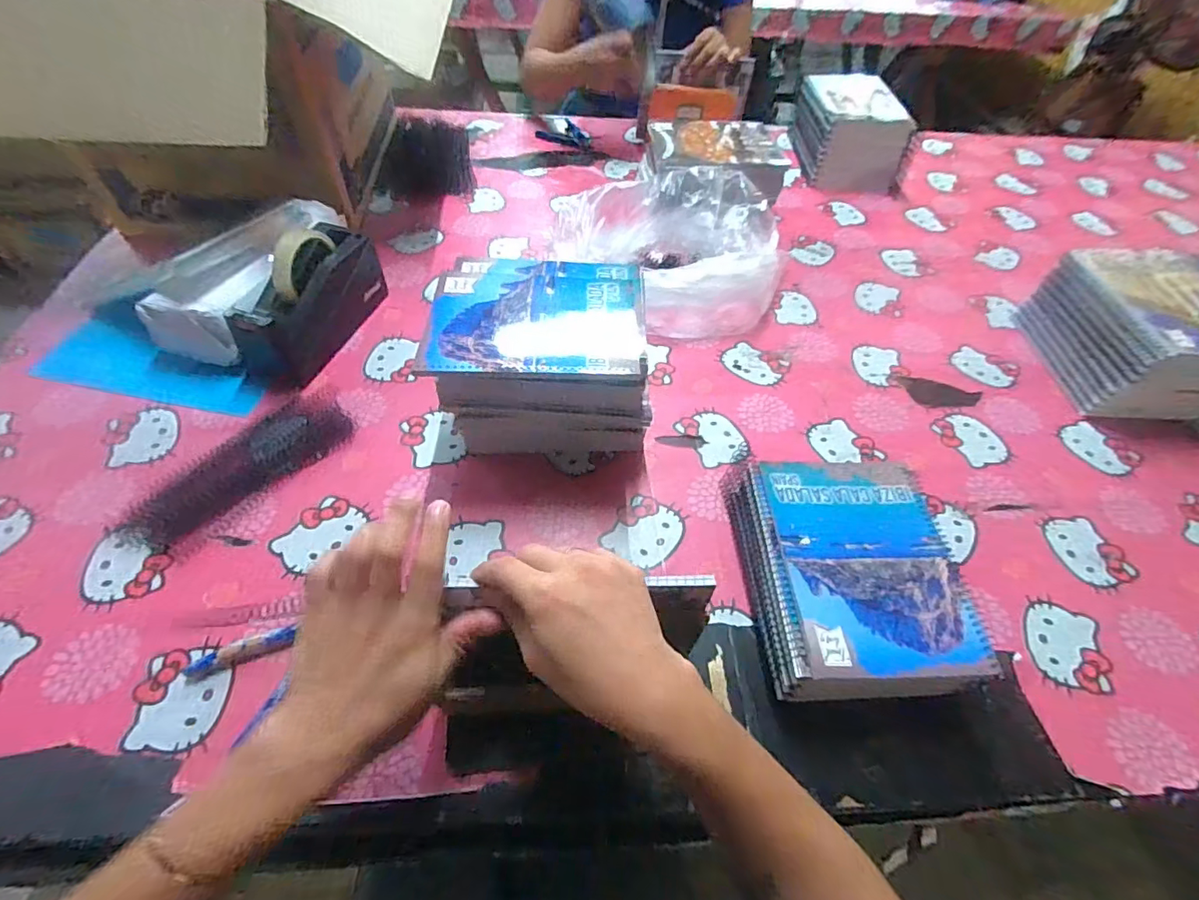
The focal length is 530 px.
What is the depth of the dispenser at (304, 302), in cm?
63.5
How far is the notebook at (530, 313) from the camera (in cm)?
50.7
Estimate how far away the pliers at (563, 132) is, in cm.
106.3
